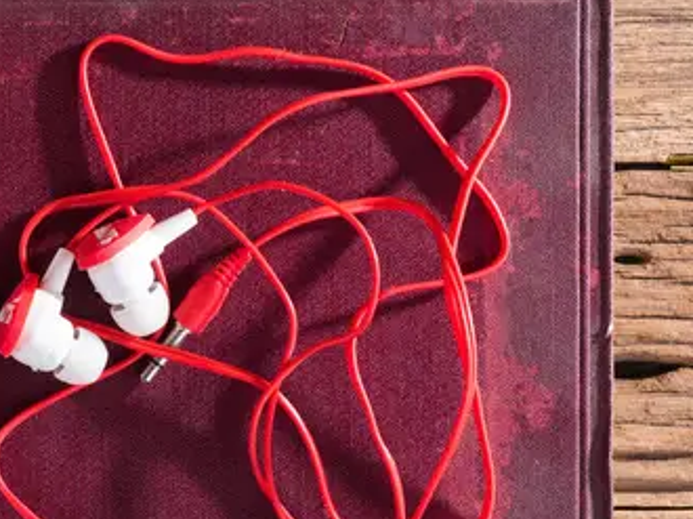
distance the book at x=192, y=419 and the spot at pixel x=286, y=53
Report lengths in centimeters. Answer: 8.0 centimeters
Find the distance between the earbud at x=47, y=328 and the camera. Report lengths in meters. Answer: 0.390 meters
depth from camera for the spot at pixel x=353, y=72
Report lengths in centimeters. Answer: 41.3 centimeters
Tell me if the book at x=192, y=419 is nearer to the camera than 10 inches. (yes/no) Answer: No
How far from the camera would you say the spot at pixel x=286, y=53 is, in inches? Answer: 16.2 inches
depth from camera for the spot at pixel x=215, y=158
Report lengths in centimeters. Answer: 41.4 centimeters
